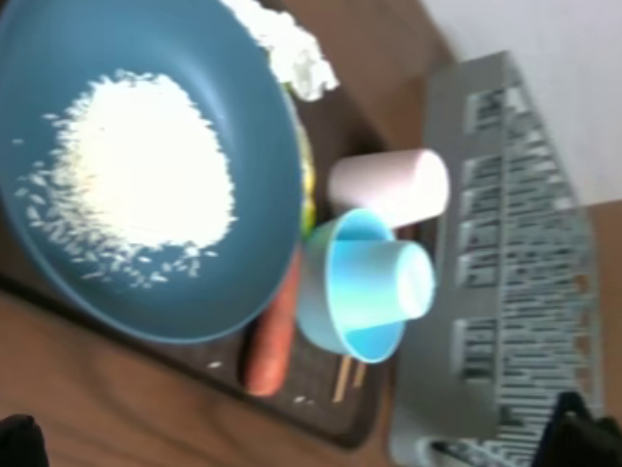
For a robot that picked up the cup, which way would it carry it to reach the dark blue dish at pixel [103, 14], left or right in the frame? left
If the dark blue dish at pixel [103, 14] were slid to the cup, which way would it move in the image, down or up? down
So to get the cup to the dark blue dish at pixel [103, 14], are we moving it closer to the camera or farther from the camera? closer
